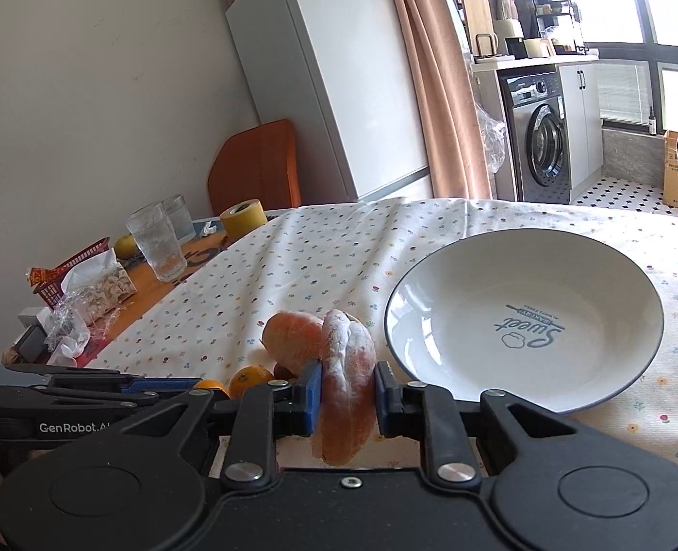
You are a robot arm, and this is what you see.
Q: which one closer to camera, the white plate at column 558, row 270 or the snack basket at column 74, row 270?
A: white plate
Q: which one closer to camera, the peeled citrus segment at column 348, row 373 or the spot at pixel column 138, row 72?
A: peeled citrus segment at column 348, row 373
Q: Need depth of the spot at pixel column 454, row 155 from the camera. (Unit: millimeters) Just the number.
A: 1170
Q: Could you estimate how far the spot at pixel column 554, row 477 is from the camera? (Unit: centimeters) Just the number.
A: 4.7
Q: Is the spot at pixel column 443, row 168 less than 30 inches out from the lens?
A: No
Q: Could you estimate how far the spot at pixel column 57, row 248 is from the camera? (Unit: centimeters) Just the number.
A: 105.4
